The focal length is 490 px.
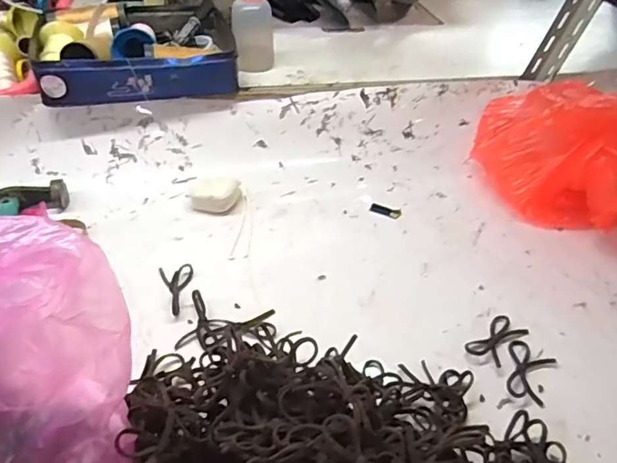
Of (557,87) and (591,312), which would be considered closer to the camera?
(591,312)

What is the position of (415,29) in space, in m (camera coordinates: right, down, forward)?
(0.203, -0.382, 0.930)

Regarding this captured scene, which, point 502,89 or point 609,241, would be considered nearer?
point 609,241

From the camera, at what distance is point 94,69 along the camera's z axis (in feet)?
2.005

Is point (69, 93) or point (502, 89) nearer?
point (69, 93)

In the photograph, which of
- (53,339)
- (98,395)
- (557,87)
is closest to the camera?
(53,339)

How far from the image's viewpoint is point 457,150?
2.535ft

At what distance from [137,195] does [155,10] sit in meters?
0.332

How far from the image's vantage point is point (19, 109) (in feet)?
2.103

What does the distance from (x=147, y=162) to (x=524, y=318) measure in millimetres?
511

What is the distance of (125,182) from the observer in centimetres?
66.6

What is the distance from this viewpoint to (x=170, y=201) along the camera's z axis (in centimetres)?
65.7

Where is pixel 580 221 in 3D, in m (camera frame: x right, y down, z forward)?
(0.355, -0.013, 0.638)

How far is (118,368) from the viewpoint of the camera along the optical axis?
1.128 ft

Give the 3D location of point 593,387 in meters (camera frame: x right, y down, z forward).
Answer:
(0.268, 0.147, 0.459)

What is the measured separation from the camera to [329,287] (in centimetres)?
54.9

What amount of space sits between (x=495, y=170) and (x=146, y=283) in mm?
472

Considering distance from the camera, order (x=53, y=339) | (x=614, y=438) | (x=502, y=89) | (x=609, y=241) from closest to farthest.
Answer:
1. (x=53, y=339)
2. (x=614, y=438)
3. (x=609, y=241)
4. (x=502, y=89)

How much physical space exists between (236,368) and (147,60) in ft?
1.384

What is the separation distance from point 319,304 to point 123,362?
9.11 inches

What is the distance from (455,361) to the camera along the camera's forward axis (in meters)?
0.476

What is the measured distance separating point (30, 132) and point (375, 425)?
57.1 centimetres

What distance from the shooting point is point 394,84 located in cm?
74.9
